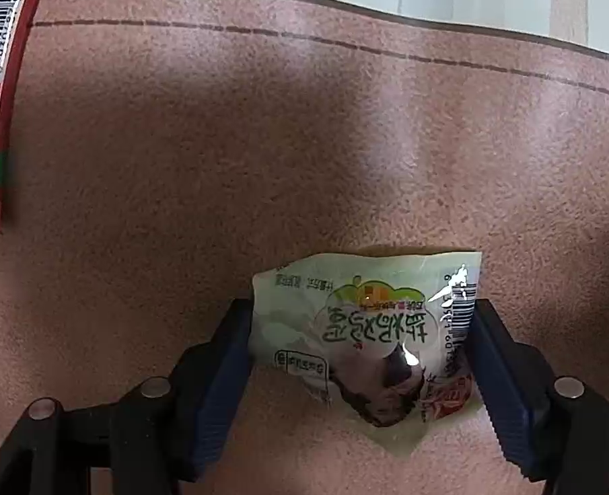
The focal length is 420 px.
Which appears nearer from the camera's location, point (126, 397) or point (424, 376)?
point (126, 397)

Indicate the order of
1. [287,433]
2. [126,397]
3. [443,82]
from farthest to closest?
[287,433] → [443,82] → [126,397]

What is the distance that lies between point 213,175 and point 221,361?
0.047 m

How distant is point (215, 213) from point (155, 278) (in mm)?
27

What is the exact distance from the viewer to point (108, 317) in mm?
116

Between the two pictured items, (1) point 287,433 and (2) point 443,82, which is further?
(1) point 287,433

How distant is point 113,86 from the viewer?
98mm

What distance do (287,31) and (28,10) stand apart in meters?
0.081

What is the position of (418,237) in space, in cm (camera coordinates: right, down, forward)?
(3.1, -0.3, 10.9)

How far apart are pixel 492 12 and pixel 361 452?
0.145 meters

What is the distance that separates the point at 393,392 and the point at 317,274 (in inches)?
1.54

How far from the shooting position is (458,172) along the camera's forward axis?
104mm

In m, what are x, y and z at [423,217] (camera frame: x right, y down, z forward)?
(0.032, -0.008, 0.108)

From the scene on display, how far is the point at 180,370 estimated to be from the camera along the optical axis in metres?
0.089

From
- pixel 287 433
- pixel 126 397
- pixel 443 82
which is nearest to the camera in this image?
pixel 126 397

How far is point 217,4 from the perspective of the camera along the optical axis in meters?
0.093

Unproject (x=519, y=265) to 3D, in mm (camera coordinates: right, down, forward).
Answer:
(63, 7, 111)

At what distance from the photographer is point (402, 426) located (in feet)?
0.370

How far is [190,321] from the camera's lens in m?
0.116

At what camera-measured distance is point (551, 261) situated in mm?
111

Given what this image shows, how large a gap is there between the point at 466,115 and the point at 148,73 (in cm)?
8.6

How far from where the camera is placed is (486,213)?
106mm
